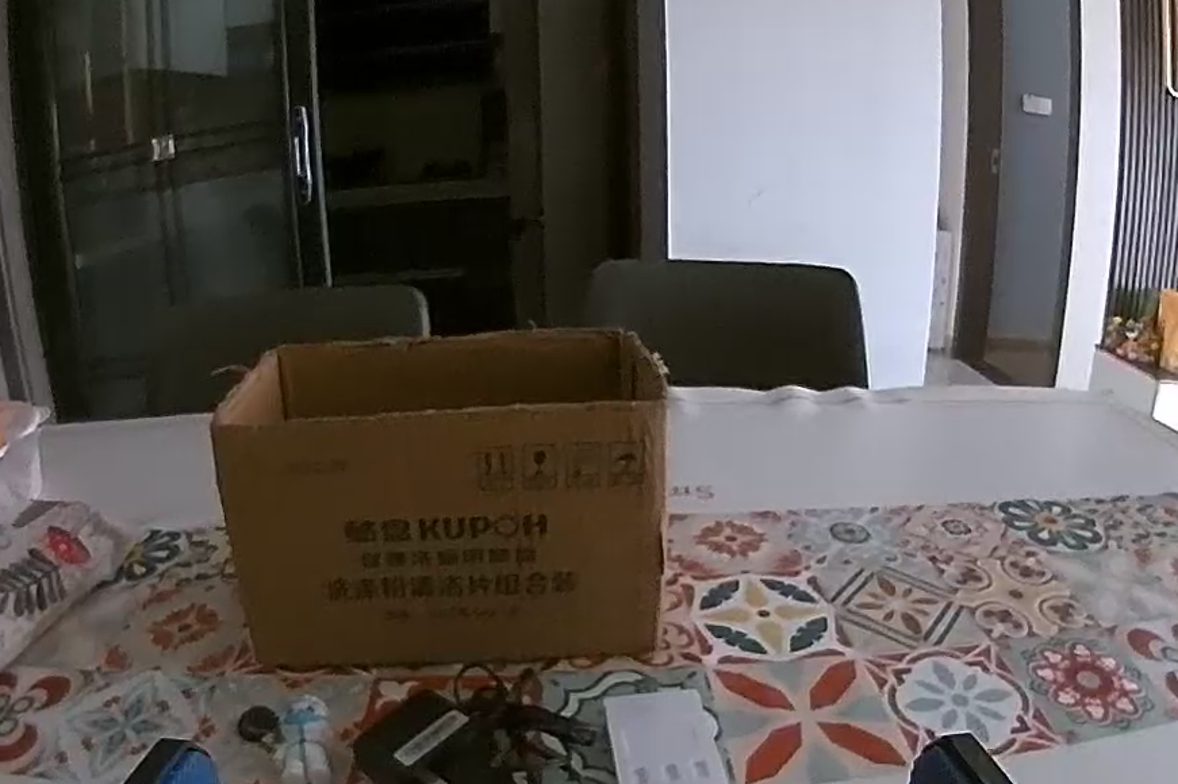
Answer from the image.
- To set a block down between the white power block near (664, 757) and the small figurine near (304, 740) in the image, which side of the small figurine near (304, 740) should it go on, left or right?
- right
- Sweeping across the picture rightward, which of the white power block near (664, 757) or the small figurine near (304, 740) gets touched last?
- the white power block
